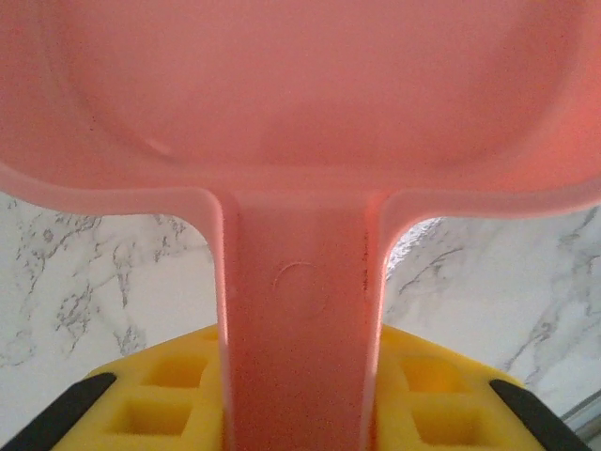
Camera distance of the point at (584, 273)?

14.3 centimeters

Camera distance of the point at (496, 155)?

8.4 centimeters

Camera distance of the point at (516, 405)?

5.5 centimeters

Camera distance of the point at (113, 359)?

16.9 centimeters

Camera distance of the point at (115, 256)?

14.8 centimeters

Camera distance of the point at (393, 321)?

15.5 centimeters

